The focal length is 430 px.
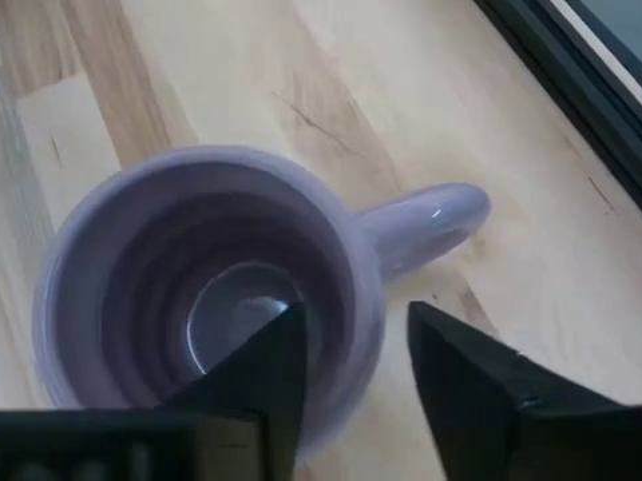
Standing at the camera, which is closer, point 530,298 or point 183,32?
point 530,298

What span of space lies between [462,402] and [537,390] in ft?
0.052

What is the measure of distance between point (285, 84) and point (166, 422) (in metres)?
0.239

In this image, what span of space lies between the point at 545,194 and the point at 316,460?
6.71 inches

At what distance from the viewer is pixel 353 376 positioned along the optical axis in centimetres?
11.1

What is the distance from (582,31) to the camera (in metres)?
0.236

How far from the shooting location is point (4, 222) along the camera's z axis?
23.0 cm

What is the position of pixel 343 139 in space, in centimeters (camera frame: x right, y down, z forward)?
(1.2, -5.5, 23.7)

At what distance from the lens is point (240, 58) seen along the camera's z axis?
25.7 cm

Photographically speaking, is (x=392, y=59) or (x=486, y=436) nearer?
(x=486, y=436)

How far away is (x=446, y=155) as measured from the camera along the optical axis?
0.758 ft

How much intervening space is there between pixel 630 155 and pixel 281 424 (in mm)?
231

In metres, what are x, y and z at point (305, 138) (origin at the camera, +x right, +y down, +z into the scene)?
(-0.008, -0.056, 0.238)

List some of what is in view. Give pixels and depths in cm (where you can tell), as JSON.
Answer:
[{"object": "handle", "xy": [423, 219]}, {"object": "black frame rail", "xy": [610, 92], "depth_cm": 22.7}, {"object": "ribbed lavender mug", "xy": [207, 294]}]

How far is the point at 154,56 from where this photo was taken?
26.0 cm

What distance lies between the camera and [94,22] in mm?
270

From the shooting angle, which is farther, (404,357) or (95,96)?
(95,96)

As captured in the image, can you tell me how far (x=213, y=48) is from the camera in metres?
0.260
